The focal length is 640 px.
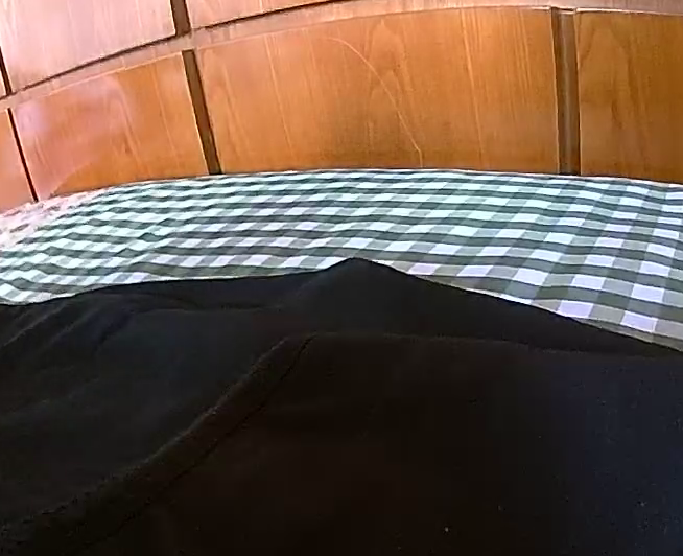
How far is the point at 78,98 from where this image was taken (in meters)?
0.76

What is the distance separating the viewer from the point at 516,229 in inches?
14.32

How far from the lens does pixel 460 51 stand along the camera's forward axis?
1.660 feet

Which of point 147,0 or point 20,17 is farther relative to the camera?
point 20,17

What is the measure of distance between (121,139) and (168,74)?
0.12 metres

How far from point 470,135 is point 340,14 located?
6.36 inches

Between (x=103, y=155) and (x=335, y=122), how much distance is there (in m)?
0.35

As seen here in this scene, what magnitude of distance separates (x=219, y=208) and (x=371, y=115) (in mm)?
162

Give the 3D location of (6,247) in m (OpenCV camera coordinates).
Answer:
(-0.332, -0.047, 0.584)

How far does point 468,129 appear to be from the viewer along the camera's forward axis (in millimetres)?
529

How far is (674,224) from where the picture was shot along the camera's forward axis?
0.35m

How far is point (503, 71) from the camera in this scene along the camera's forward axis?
1.616ft

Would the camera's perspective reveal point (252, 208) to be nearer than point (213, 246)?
No

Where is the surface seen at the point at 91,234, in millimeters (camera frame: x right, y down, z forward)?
(-218, -46, 538)

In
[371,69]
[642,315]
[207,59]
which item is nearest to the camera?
[642,315]

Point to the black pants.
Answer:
(507,528)

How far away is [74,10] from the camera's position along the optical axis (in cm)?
70.5

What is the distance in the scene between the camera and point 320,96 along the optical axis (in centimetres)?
59.3
